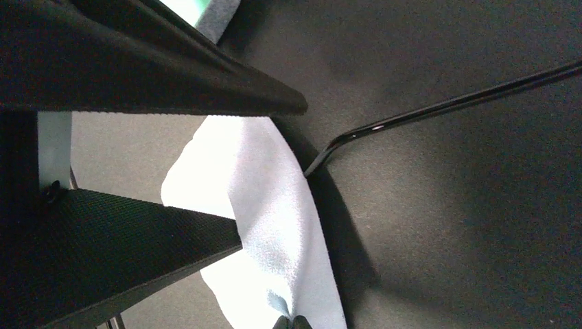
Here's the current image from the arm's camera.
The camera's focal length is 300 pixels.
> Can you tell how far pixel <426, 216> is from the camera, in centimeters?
Its depth is about 10.5 cm.
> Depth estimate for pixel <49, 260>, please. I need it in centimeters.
It's about 8.2 cm away.
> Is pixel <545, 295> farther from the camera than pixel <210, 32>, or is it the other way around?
That would be pixel <210, 32>.
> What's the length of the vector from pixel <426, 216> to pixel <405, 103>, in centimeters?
Around 4.1 cm.
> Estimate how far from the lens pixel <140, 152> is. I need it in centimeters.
Roughly 20.1 cm from the viewpoint.
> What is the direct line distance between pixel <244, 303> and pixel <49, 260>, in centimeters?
That's roughly 8.7 cm.
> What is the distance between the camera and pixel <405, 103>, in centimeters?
Approximately 10.6 cm.
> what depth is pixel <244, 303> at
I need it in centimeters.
It's 14.4 cm away.
